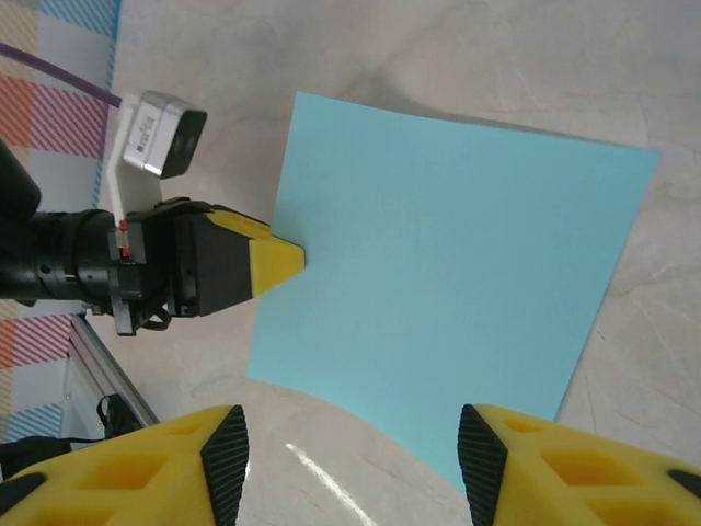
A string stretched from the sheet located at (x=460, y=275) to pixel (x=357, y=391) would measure 0.11 m.
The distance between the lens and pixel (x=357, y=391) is 0.29 m.
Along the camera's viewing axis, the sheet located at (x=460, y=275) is 0.24 m out.
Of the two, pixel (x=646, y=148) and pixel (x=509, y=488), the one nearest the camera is pixel (x=509, y=488).
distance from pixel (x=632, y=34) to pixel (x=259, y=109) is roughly 0.26 m
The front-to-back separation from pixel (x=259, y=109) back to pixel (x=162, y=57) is 0.12 m.
